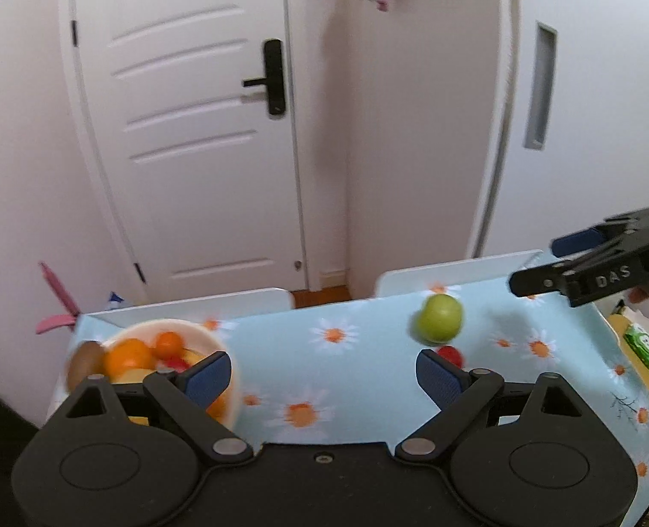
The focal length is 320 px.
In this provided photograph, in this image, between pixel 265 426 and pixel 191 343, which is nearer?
pixel 265 426

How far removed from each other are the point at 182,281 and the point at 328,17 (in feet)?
4.082

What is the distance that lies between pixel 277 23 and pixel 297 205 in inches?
28.09

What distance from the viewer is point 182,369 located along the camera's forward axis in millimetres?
280

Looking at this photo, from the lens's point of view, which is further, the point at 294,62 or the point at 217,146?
the point at 217,146

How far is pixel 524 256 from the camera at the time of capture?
0.403 m

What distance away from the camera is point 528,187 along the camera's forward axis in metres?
0.425

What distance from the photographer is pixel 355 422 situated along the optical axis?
26.4 centimetres

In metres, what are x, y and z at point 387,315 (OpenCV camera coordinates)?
(0.074, 0.061, 0.368)

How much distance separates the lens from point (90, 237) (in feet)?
3.200

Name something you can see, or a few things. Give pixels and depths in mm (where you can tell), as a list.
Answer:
- daisy-print cloth [350,371]: 311 mm
- white door [192,157]: 1054 mm
- green apple [440,318]: 309 mm
- green packet [643,345]
- cream bowl [232,373]
- small red fruit [451,356]

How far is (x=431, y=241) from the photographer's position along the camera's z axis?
61.2 centimetres

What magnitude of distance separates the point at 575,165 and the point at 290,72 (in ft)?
2.959

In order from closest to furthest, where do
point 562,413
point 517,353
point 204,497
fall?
point 204,497 < point 562,413 < point 517,353

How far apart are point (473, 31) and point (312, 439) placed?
0.534m

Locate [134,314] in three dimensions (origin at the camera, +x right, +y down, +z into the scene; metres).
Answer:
(-0.232, 0.059, 0.337)

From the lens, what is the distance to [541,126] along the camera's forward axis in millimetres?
363

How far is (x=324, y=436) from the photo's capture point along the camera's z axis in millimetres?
255
